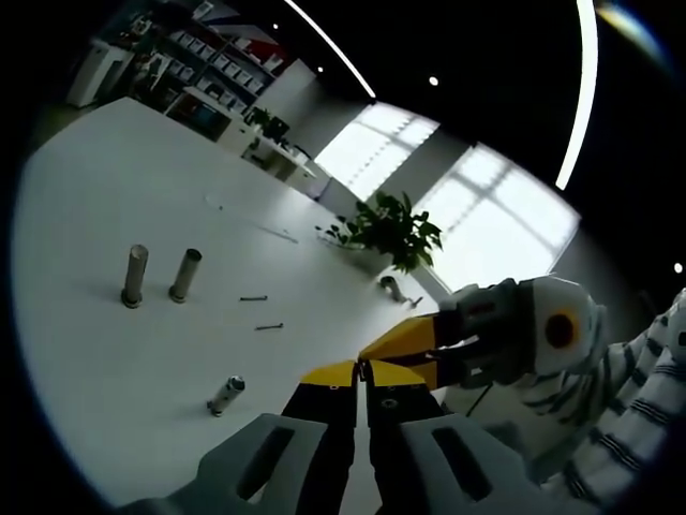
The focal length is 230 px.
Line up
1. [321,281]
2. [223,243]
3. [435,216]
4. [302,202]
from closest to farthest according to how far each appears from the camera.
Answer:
1. [223,243]
2. [321,281]
3. [302,202]
4. [435,216]

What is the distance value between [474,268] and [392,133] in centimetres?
263.0

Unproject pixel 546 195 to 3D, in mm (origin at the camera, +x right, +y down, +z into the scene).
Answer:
(2299, -823, 1987)

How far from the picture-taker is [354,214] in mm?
2012

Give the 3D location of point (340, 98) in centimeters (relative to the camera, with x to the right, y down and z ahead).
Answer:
(-44.3, -403.7, 450.1)

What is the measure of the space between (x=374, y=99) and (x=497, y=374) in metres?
5.136

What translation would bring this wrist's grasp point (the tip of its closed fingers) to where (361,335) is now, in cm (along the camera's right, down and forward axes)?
(0.4, 9.9, 36.5)

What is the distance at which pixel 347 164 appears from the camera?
373.7 centimetres

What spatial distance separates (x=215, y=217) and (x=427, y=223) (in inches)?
30.36

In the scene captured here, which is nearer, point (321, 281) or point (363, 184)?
point (321, 281)

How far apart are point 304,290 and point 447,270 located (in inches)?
91.44

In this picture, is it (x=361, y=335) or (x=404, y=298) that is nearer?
(x=361, y=335)

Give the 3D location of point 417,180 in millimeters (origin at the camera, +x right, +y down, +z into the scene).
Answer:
(799, -1110, 2864)

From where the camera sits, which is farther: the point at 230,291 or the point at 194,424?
the point at 230,291

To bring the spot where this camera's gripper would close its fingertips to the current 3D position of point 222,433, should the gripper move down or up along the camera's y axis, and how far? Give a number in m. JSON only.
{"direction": "down", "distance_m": 0.090}

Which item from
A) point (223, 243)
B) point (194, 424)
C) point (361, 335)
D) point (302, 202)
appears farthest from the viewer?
point (302, 202)

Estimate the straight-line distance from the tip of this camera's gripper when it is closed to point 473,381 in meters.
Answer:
0.083

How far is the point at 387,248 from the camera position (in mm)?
881

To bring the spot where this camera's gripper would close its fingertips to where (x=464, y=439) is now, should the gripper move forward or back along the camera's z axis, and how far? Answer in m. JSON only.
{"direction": "back", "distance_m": 0.070}

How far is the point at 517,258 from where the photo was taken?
209.0 cm

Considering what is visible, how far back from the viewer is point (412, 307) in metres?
1.069

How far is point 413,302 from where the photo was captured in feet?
3.813

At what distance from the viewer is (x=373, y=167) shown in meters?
3.437

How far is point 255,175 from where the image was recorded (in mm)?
832

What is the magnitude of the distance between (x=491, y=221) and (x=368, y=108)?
11.205 ft

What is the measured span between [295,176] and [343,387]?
11.224 feet

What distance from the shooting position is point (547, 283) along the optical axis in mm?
119
